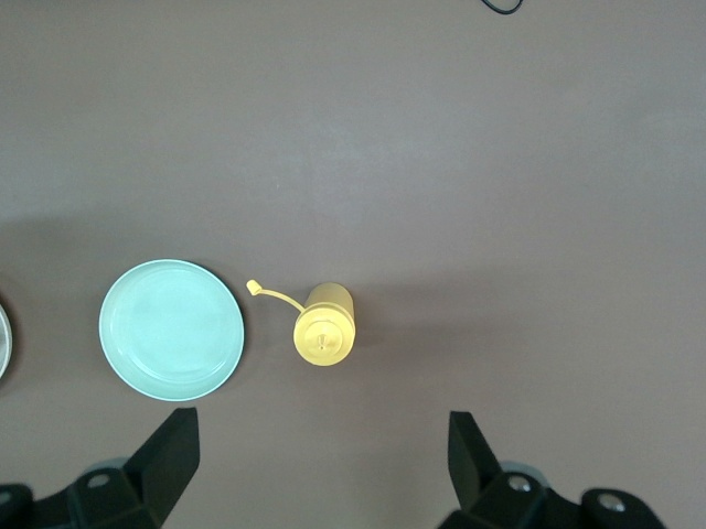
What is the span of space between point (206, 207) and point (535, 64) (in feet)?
1.556

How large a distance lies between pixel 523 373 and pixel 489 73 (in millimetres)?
411

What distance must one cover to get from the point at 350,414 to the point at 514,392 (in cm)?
23.6

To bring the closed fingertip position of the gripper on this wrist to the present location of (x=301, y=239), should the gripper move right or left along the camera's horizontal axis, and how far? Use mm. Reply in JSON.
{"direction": "left", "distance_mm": 63}

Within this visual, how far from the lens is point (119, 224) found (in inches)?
22.97

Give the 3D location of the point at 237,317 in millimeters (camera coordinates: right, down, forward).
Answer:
(-161, 70, 582)

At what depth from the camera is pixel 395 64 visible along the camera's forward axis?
55.4 cm

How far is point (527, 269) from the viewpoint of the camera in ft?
1.914

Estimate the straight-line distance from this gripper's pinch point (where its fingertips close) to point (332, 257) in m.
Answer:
0.428

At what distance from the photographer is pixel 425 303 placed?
1.939 ft

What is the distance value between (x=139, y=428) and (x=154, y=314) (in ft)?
0.579

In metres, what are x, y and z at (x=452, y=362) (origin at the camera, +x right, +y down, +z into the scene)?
(0.136, 0.135, 0.600)

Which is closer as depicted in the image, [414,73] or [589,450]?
[414,73]

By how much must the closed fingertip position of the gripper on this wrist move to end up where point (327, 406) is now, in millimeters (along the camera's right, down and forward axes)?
(-30, 141, 447)

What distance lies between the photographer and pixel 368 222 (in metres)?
0.579

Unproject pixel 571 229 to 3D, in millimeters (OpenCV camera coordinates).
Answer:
(293, -50, 576)

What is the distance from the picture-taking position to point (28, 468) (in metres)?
0.629

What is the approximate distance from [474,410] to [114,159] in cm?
61.0

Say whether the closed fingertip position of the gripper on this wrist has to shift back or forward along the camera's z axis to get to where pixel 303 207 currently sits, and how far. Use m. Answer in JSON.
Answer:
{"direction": "forward", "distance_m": 0.414}

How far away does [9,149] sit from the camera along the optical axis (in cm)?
57.2

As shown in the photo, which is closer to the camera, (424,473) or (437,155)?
(437,155)

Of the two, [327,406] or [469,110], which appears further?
[327,406]

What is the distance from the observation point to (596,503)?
0.315ft

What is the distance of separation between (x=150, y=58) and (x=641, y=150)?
66.1 centimetres

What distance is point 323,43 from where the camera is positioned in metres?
0.552
